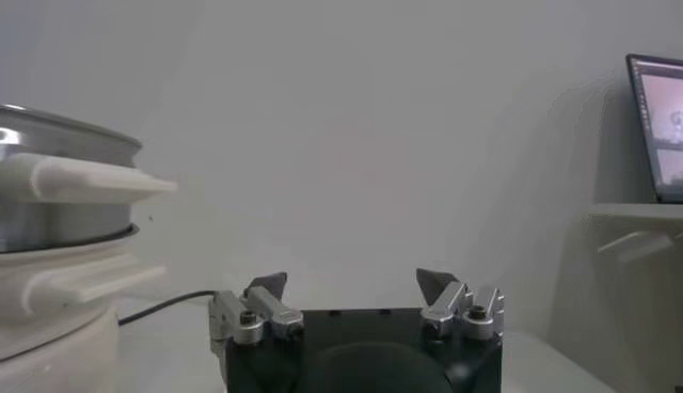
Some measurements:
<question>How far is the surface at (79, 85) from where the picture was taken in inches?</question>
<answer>21.6</answer>
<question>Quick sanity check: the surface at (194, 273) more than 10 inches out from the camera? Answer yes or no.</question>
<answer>yes</answer>
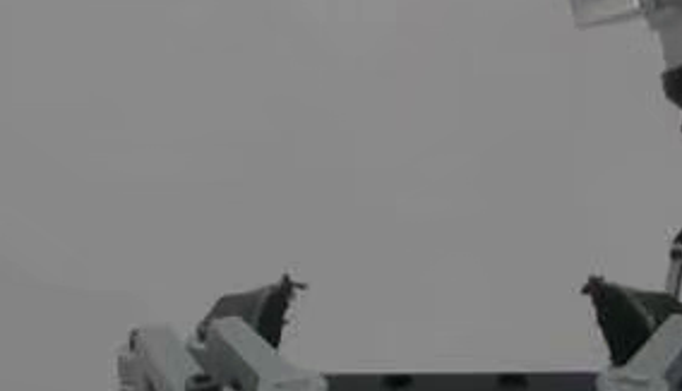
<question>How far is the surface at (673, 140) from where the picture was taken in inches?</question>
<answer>28.1</answer>
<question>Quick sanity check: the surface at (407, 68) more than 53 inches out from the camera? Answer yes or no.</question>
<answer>no</answer>
